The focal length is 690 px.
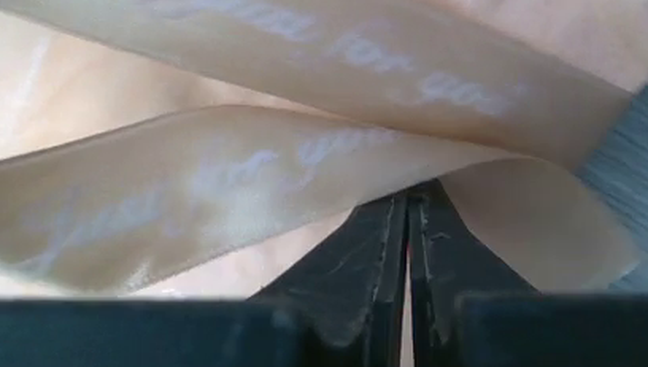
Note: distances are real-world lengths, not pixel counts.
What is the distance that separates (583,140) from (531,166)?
0.048 ft

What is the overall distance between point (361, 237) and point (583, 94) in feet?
0.223

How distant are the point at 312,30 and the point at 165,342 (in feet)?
0.348

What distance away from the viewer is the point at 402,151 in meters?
0.131

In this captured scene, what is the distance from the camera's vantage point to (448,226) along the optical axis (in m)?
0.109

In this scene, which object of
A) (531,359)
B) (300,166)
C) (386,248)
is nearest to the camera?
(531,359)

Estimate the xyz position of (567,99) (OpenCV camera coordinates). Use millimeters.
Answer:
(53, -18, 143)

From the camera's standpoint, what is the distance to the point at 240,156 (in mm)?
133

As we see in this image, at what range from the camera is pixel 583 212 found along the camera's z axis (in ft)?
0.524

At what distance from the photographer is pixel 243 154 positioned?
0.436 ft

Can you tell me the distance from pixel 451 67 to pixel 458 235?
47mm

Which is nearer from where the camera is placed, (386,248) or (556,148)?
(386,248)

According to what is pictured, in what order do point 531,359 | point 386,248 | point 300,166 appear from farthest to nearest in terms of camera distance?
point 300,166
point 386,248
point 531,359

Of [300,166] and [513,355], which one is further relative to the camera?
[300,166]

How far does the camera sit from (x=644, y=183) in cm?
15.9

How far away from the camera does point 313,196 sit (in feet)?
0.430

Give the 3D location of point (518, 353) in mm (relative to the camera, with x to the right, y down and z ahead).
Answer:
(9, 8, 33)

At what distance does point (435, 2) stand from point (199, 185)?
5.9 cm

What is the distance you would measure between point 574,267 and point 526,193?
0.023 m

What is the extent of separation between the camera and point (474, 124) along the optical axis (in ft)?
0.476

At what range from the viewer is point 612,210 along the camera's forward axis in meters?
0.163

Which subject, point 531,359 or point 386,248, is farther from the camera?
point 386,248

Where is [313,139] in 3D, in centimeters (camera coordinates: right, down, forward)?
(-0.2, -0.9, 13.3)
